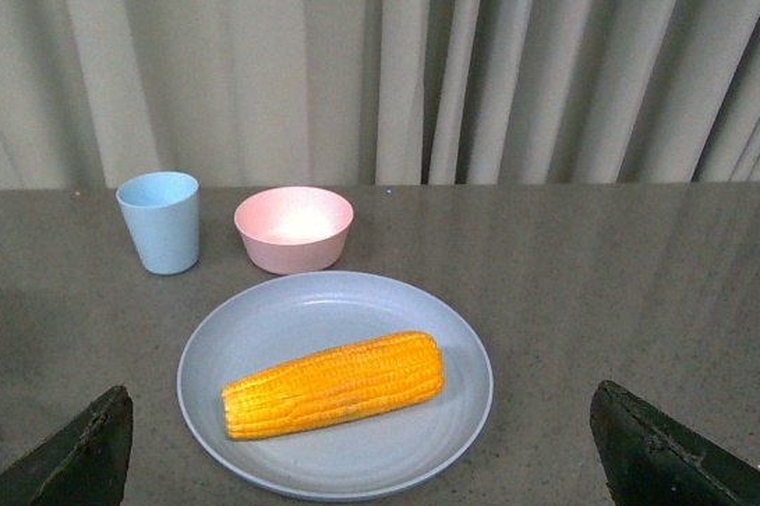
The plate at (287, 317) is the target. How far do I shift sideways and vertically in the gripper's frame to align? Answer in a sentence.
Move the gripper 3.2 cm left and 20.2 cm down.
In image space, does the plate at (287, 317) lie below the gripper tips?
No.
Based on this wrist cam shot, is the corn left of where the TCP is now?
No.
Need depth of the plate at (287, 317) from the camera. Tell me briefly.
47.9 cm.
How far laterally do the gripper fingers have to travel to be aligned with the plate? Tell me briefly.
For the plate: 3.2 cm left.
